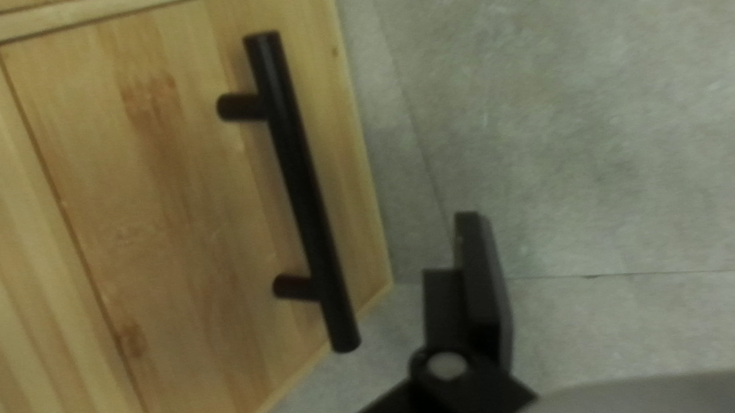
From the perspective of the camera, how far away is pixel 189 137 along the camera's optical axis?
242 millimetres

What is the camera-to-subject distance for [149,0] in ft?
0.745

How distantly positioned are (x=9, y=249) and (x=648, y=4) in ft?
0.748

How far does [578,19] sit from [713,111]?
61 mm

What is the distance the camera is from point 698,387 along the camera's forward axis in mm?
77

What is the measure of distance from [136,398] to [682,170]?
21.4cm

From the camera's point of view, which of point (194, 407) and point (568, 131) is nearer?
point (194, 407)

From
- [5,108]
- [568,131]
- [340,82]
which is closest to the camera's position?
[5,108]

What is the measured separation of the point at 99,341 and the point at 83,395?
0.032 m

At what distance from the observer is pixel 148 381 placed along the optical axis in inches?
9.11

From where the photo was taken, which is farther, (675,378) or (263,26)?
(263,26)

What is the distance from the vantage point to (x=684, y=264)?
0.273m

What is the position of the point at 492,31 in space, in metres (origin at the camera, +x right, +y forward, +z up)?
(0.051, 0.277, 0.072)

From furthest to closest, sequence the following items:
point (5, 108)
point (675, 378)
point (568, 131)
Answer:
point (568, 131)
point (5, 108)
point (675, 378)

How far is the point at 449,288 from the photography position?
0.128m

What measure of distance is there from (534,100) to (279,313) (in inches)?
5.40

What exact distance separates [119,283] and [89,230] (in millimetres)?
20

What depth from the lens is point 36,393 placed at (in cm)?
25.4

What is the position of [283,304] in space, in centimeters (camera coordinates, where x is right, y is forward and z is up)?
(-3.4, 28.5, -4.1)

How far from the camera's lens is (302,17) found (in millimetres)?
289

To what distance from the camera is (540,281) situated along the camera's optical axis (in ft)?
1.034

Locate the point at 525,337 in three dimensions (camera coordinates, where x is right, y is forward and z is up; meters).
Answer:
(0.079, 0.333, -0.066)

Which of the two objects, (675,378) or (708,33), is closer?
(675,378)
